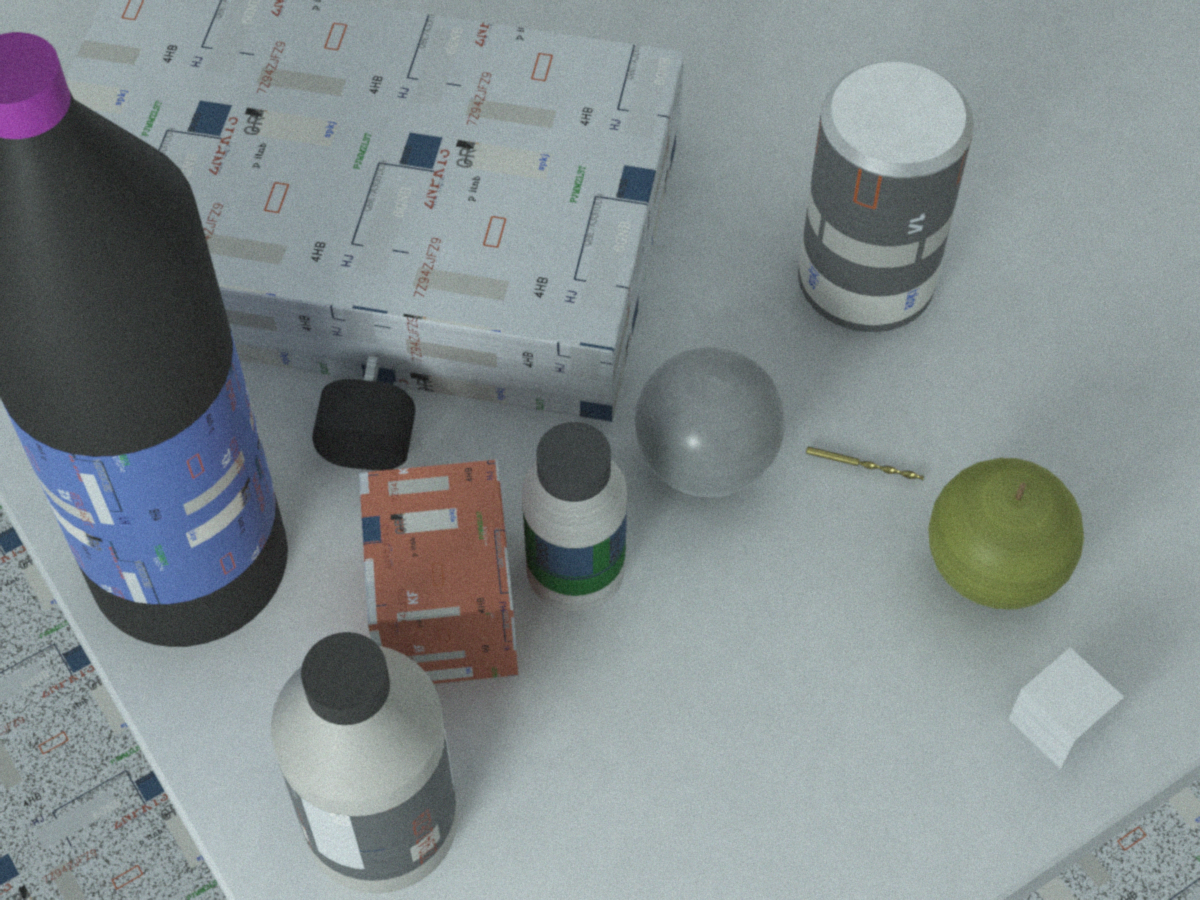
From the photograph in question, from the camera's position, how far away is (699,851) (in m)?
0.794

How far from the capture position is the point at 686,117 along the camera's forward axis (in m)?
1.004

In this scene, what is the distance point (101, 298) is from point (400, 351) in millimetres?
256

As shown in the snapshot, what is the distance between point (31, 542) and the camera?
0.870 meters

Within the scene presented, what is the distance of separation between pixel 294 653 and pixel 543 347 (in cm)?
17.1

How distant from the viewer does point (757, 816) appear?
2.632 ft

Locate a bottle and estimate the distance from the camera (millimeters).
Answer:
(574, 519), 791 millimeters

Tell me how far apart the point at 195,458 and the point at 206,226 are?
192mm

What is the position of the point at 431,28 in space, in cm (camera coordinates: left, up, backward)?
(8.3, 20.6, -95.9)

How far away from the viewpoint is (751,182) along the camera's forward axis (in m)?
0.981

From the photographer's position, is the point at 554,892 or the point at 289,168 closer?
the point at 554,892

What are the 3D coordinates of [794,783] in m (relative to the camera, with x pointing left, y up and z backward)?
(-0.080, -0.138, -0.810)

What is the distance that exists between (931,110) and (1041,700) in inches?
10.06

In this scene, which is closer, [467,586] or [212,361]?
[212,361]

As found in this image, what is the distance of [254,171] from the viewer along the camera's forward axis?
910 mm

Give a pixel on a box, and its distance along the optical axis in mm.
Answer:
(406,185), 906 mm

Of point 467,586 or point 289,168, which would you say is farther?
point 289,168

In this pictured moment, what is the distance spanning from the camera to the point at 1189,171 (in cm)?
98.5

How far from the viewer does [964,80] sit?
1017mm
